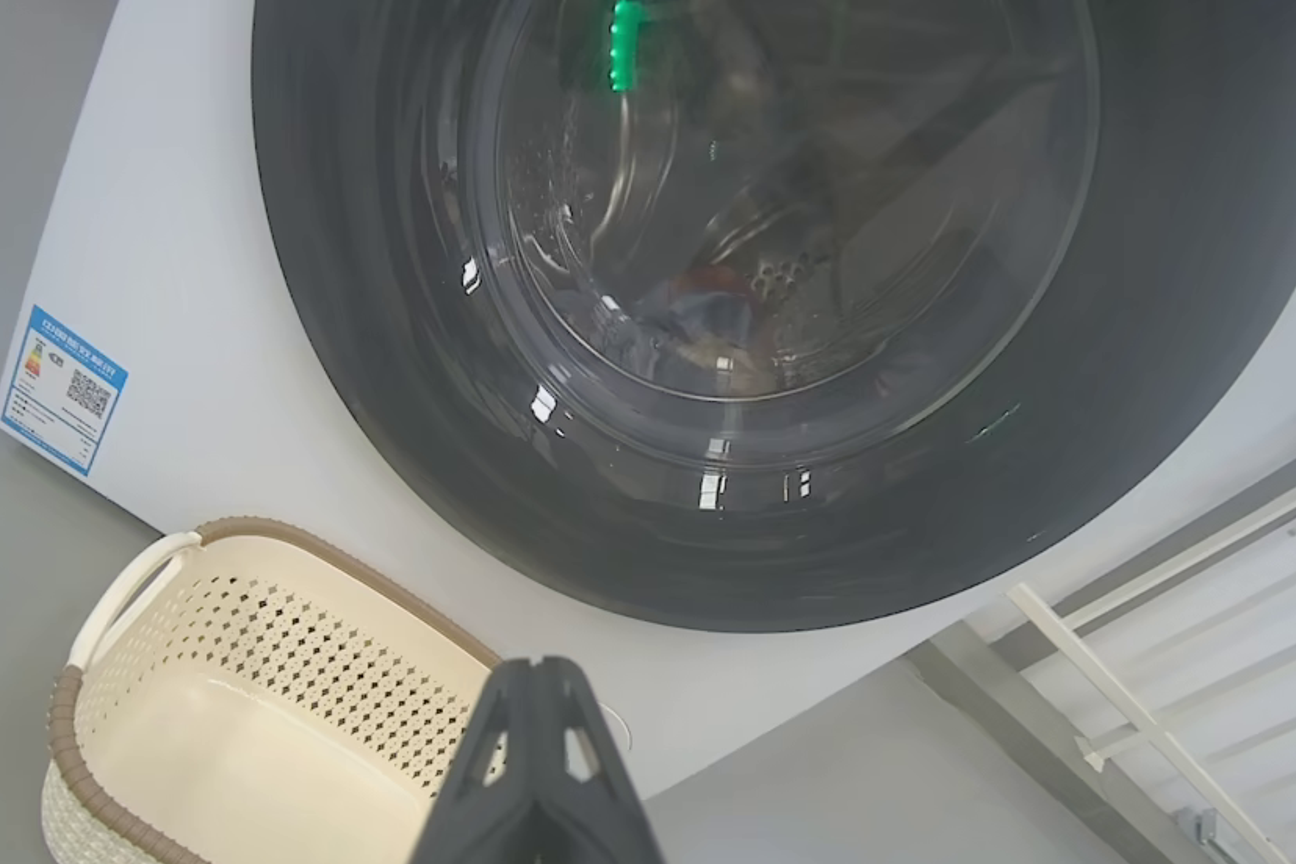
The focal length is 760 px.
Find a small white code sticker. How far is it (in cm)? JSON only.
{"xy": [66, 384], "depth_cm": 49.1}
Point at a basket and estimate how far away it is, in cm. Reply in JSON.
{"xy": [268, 684], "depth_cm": 55.1}
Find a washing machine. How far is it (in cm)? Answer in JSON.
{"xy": [692, 309], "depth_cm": 44.4}
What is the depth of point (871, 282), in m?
0.412
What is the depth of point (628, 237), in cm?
42.6
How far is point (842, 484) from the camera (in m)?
0.423
